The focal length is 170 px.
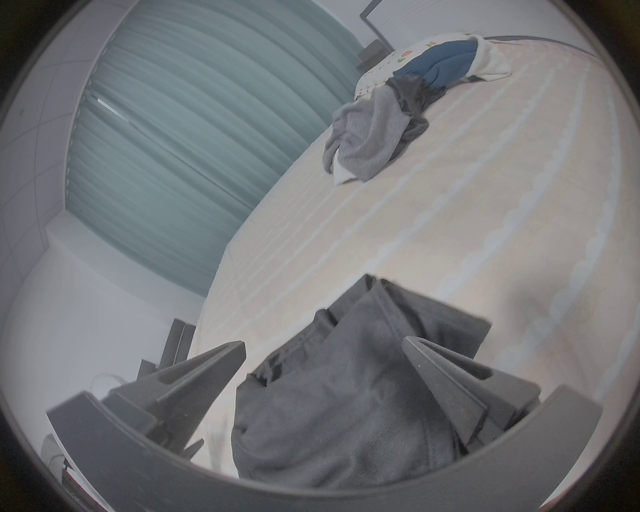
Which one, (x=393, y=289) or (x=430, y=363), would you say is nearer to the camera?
(x=430, y=363)

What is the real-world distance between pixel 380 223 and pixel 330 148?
0.891 feet

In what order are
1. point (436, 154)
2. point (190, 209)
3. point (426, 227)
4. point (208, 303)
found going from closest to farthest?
1. point (426, 227)
2. point (436, 154)
3. point (208, 303)
4. point (190, 209)

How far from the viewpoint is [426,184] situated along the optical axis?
0.189m

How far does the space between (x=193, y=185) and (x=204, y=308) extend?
1132 millimetres

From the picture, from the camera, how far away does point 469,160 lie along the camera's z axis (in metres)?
0.152

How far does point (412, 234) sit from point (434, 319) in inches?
3.73

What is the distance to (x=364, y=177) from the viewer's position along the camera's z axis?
0.933ft

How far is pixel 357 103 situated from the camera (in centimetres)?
25.6

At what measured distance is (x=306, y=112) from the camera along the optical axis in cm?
109.3

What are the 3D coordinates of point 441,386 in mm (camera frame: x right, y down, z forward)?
(51, 54, 52)

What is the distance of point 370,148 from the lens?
9.87 inches

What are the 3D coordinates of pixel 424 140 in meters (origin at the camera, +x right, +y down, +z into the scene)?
(0.175, -0.194, 0.229)

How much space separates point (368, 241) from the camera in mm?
218

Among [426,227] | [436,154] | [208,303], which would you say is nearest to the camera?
[426,227]

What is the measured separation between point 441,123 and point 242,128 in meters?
1.421

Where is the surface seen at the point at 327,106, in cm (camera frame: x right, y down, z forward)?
(5.9, -115.7, 107.7)

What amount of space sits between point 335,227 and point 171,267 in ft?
7.849

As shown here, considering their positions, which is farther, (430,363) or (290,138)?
(290,138)

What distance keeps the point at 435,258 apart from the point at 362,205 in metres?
0.151

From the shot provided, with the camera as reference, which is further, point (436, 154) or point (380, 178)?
point (380, 178)

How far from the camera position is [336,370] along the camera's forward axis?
0.481ft

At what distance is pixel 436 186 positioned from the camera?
17.6cm
